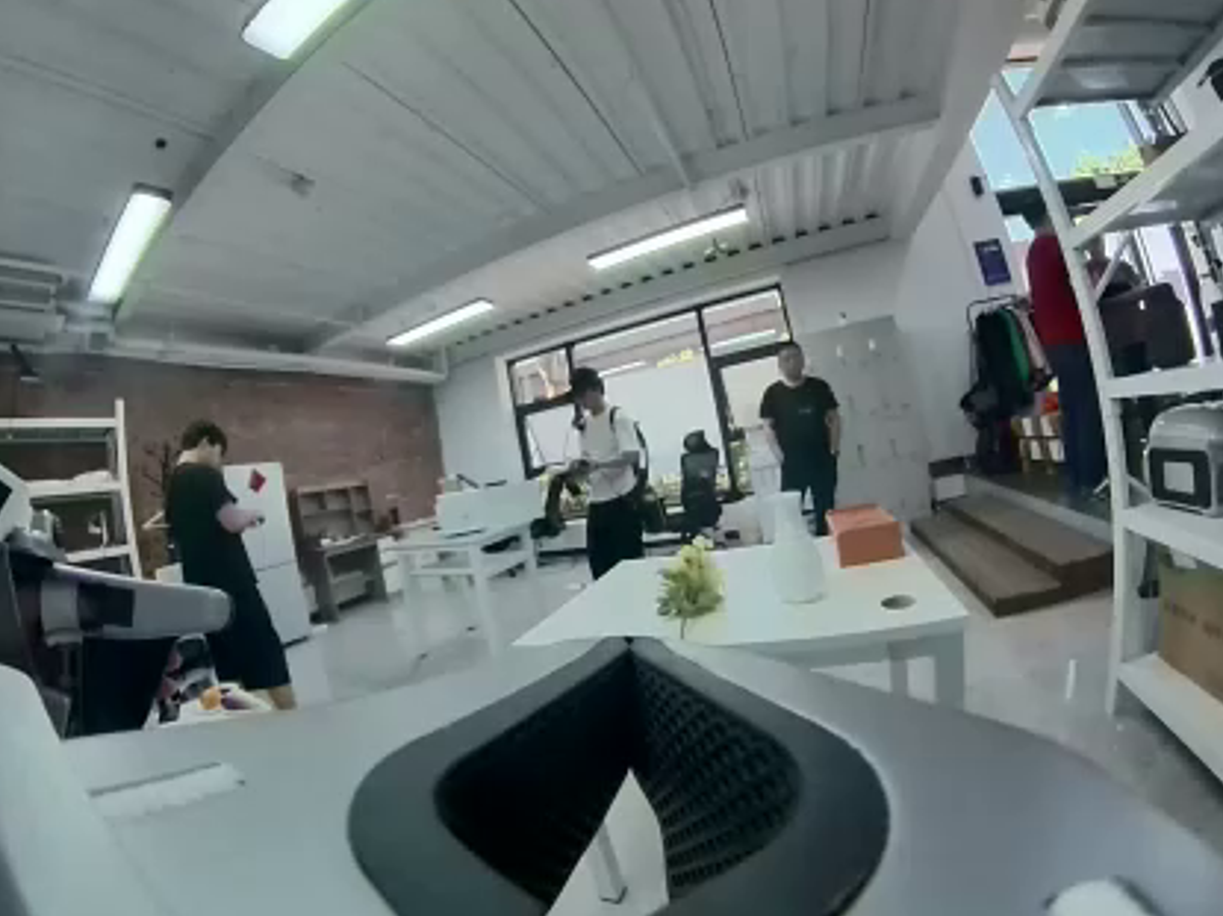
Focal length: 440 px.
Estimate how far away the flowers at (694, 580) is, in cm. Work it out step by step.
Physical span ≈ 14.5 cm
Edges: (660, 612), (715, 563)
Apparent span = √((715 − 660)² + (612 − 563)²) = 74 px
Distance = focal length × physical span / apparent span = 440 × 14.5 / 74 = 86.2 cm
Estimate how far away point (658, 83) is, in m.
1.95
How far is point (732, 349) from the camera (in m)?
4.53
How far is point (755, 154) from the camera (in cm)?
245.4
